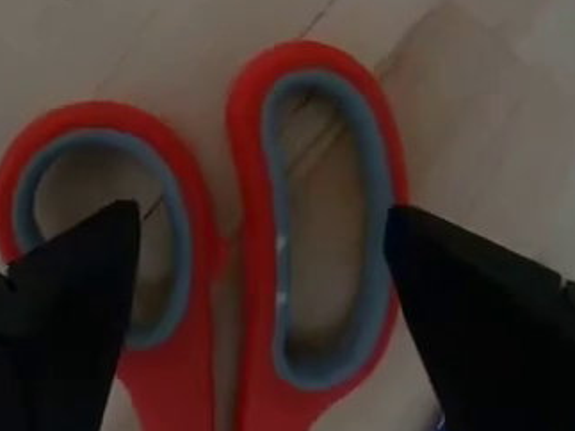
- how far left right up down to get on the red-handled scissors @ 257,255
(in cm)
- That's 0.3 centimeters to the left and 0.3 centimeters down.
